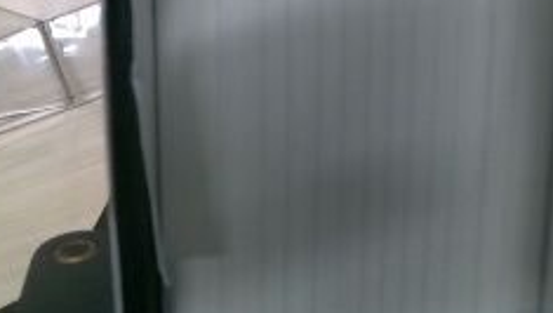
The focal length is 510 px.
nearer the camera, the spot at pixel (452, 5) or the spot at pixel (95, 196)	The spot at pixel (452, 5)
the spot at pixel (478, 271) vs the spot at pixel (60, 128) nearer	The spot at pixel (478, 271)
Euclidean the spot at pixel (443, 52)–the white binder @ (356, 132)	13 mm
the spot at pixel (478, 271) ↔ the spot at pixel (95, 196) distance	248 mm
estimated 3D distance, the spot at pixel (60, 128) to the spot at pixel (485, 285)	250 mm
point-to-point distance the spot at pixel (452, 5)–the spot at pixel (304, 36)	16 mm
